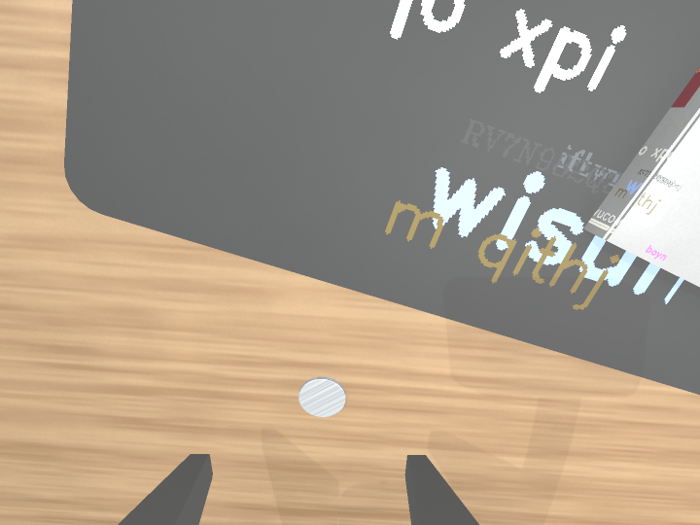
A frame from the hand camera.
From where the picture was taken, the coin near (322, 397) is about 6.4in away.
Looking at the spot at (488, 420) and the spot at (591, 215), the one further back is the spot at (488, 420).
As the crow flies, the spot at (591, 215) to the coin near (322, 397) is 4.9in.
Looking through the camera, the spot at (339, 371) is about 6.3in away.
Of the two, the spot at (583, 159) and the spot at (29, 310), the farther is the spot at (29, 310).
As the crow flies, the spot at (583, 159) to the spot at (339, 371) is 4.6in.
